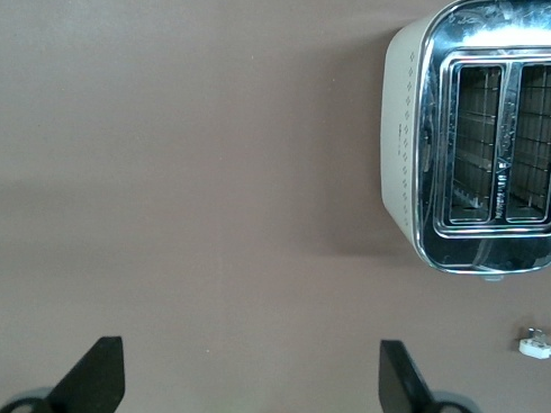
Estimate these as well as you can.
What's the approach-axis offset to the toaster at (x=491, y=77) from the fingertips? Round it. 24 centimeters
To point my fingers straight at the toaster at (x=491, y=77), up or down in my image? up
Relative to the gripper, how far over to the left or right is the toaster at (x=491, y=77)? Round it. right by 20 centimeters
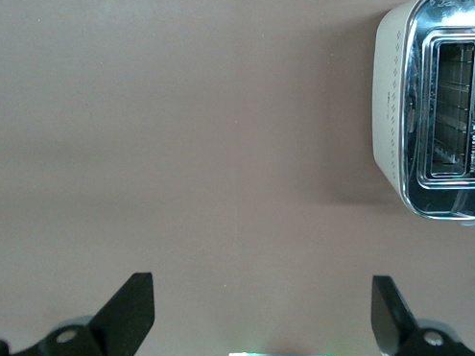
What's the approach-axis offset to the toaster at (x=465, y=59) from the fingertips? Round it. 24 centimeters
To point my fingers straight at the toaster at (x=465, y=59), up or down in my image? up
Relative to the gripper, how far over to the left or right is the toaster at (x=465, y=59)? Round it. right by 20 centimeters
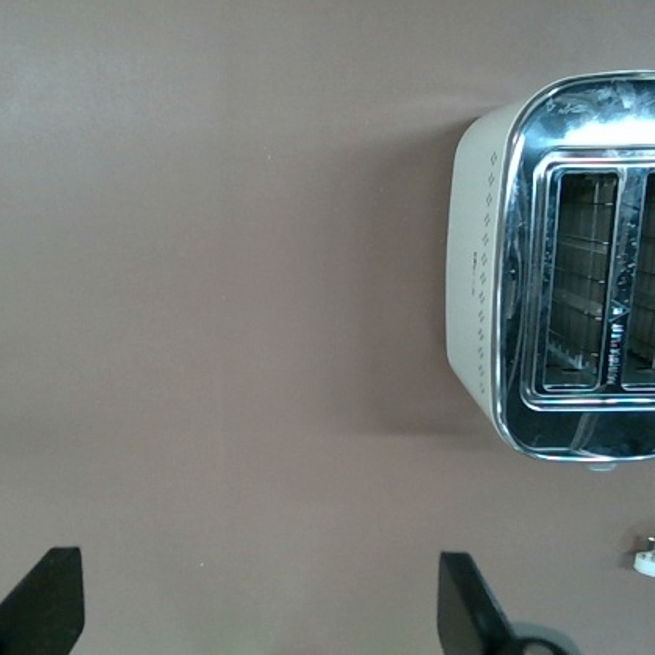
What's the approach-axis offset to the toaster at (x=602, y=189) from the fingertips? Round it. 24 centimeters
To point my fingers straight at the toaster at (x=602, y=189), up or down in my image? up
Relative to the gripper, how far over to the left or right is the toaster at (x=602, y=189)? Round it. right by 20 centimeters
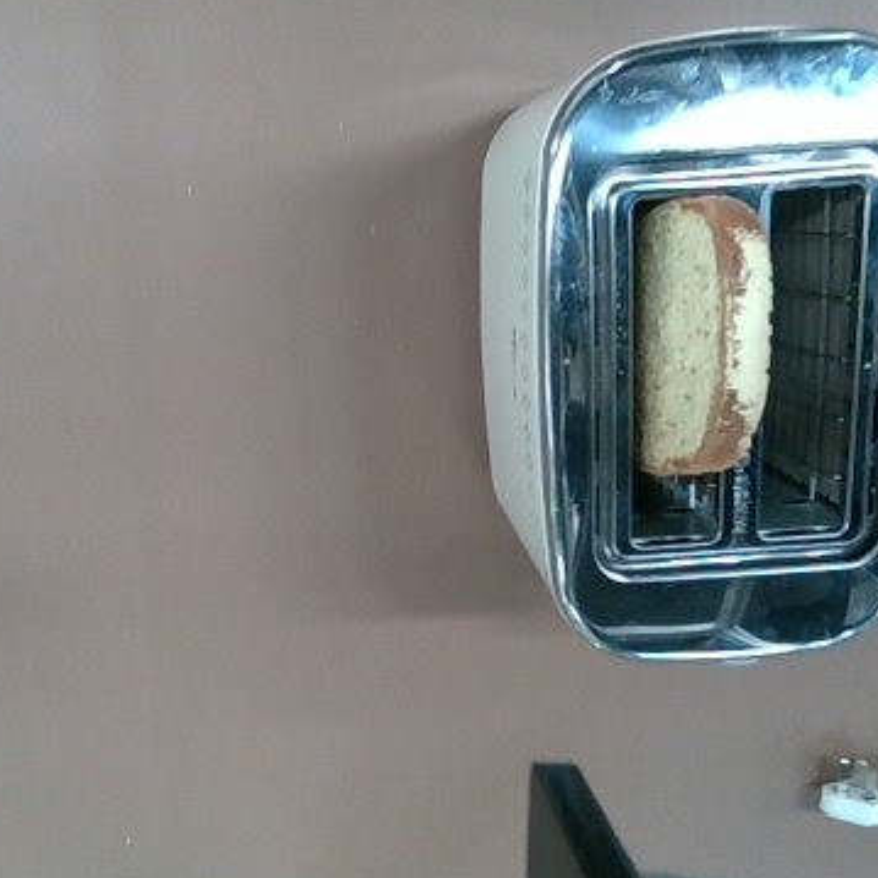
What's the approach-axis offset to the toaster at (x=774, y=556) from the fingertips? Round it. 22 centimeters
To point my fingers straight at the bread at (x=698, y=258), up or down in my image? up
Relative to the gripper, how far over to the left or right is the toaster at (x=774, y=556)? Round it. right by 20 centimeters
